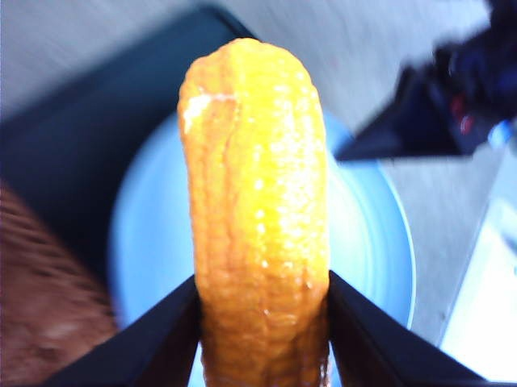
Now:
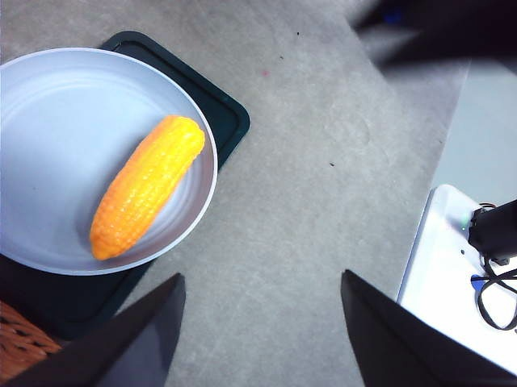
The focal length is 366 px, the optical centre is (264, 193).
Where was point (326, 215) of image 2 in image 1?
hidden
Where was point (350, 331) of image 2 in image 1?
on the gripper
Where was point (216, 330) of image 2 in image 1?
hidden
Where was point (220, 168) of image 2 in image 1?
hidden
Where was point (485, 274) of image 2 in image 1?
out of view
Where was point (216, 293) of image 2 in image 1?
hidden
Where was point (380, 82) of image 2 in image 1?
hidden
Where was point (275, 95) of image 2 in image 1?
[343, 85]
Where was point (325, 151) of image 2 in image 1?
hidden
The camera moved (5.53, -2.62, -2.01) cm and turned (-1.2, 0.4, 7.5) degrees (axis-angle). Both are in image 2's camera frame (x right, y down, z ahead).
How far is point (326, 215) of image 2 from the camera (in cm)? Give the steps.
In image 1: hidden, so can't triangulate
Estimated depth ≈ 39.8 cm
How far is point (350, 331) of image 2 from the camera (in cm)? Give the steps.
In image 1: it moves with the camera, so can't triangulate
Estimated depth ≈ 11.1 cm
